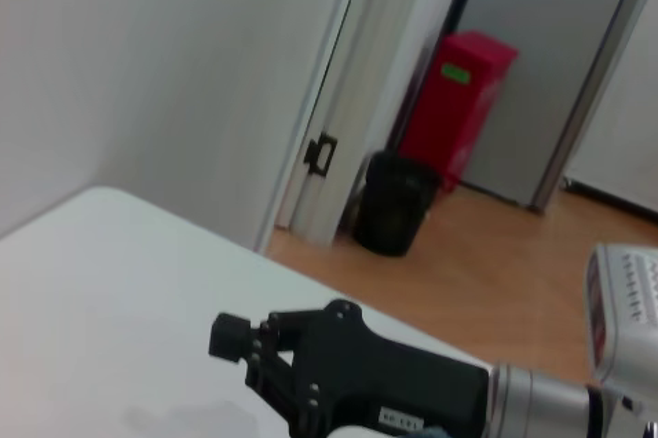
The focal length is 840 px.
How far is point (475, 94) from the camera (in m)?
2.667
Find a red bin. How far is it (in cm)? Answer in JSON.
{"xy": [459, 106], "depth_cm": 269.3}
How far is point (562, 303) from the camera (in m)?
2.464
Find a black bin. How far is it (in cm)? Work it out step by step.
Position in the image: (394, 201)
Edges: (375, 252), (409, 159)
Span in pixels = √((409 - 375)² + (252 - 159)²) = 99 px
Real span ≈ 29.0 cm
Distance from the camera = focal length × real span / span in pixels = 840 × 29.0 / 99 = 246.1 cm
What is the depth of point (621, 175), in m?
3.165
